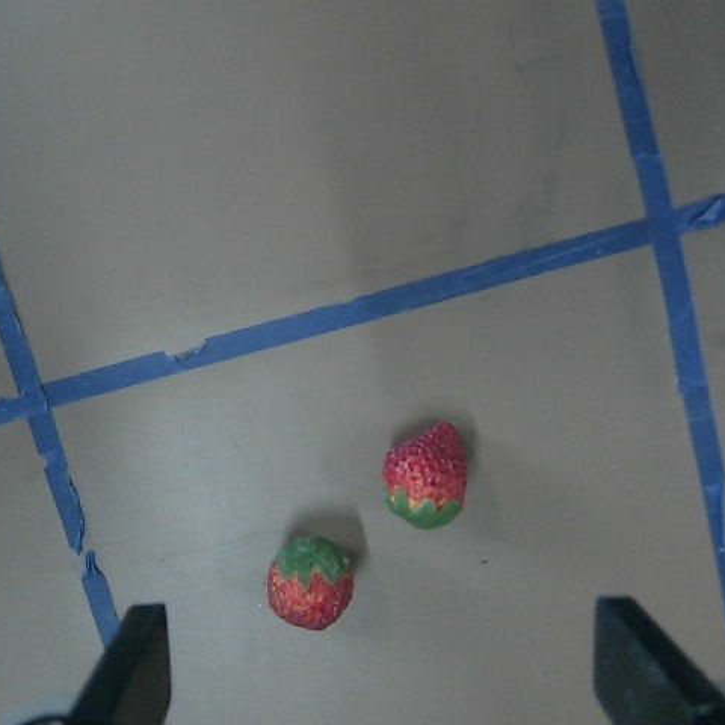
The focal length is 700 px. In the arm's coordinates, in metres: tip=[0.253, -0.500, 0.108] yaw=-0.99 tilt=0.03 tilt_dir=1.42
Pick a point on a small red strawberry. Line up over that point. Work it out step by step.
Small red strawberry: at (423, 472)
Where the gripper would land: (365, 490)
Error right in the picture ~ 0.020 m
Error up in the picture ~ 0.013 m
Picture right, in the arm's axes = (cos(yaw), sin(yaw)) = (cos(-0.99), sin(-0.99)) = (0.549, -0.836)
Picture up, in the arm's axes = (-sin(yaw), cos(yaw)) = (0.836, 0.549)
Move = error right * picture right + error up * picture up = 0.020 * (0.549, -0.836) + 0.013 * (0.836, 0.549) = (0.022, -0.010) m
New position = tip + move = (0.253, -0.500) + (0.022, -0.010) = (0.275, -0.510) m
Length of the move = sqrt(0.022**2 + (-0.010)**2) = 0.024 m
Lined up before moving (within 0.02 m)? 0.024 >= 0.02, so no
